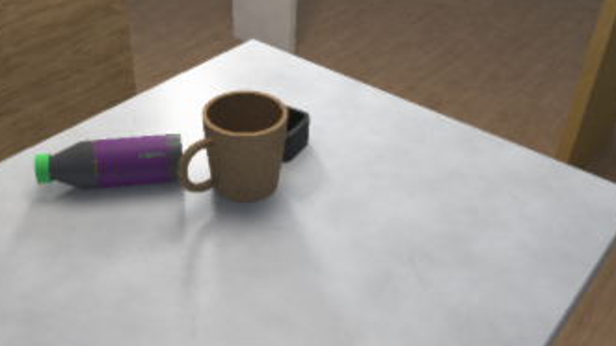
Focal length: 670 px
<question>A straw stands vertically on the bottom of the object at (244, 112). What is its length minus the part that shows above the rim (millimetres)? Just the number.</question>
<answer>85</answer>
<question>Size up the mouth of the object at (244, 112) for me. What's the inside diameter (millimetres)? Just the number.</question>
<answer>75</answer>
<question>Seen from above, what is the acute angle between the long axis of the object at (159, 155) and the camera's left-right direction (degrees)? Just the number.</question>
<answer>12</answer>
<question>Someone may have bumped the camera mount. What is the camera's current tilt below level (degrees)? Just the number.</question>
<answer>37</answer>
